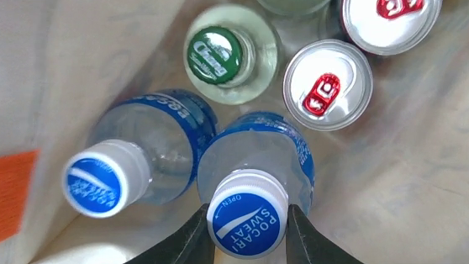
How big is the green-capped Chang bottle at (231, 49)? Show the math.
True span ~ 5.9 cm
Edges: (231, 4), (231, 104)
Span in pixels = 104 - 4 = 100 px
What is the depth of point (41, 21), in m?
0.10
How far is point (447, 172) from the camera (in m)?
0.14
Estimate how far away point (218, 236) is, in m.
0.12
